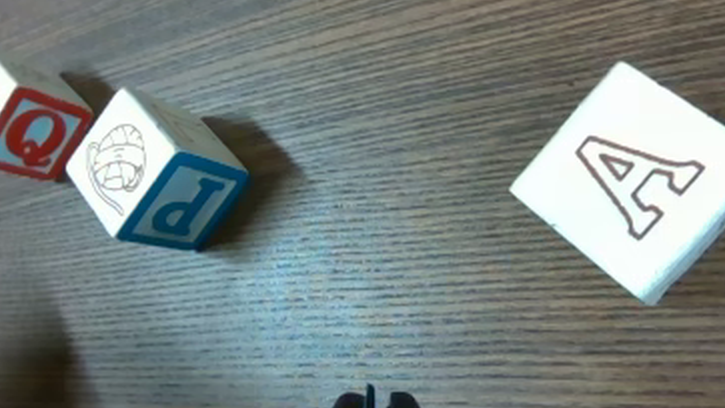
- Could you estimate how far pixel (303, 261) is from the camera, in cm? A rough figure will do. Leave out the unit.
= 17
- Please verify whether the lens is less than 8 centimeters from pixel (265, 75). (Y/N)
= N
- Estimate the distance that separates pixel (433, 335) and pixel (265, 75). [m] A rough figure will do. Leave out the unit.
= 0.09
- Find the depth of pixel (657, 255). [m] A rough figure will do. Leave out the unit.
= 0.10
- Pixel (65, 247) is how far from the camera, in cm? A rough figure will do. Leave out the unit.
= 22
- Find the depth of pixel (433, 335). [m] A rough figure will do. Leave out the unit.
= 0.15
